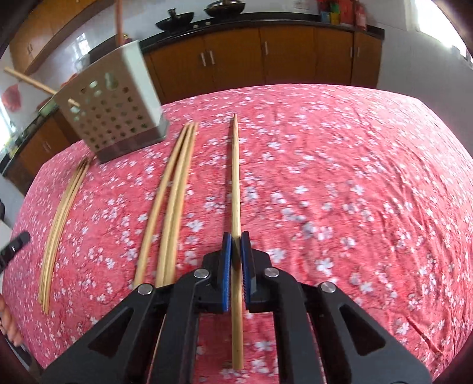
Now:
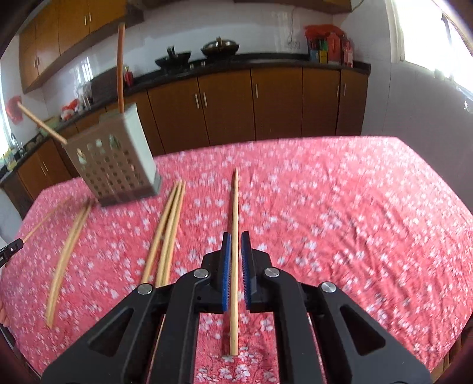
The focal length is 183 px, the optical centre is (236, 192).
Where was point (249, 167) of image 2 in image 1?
[271, 105]
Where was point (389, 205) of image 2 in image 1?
[424, 159]
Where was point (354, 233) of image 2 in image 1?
[398, 181]
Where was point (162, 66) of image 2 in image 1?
[164, 28]
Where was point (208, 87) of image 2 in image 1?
[215, 45]
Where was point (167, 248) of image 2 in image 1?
[176, 197]
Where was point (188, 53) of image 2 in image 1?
[191, 13]
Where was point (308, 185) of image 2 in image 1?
[341, 126]
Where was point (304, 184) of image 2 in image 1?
[337, 125]
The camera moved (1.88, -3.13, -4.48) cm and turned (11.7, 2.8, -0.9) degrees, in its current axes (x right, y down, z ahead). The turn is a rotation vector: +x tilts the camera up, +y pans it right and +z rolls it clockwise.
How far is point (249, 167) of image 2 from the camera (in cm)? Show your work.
In image 1: (271, 105)
Lens distortion: too large to triangulate
Depth ≈ 31.3 cm
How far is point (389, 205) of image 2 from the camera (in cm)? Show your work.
In image 1: (424, 159)
Lens distortion: too large to triangulate
Depth ≈ 20.9 cm
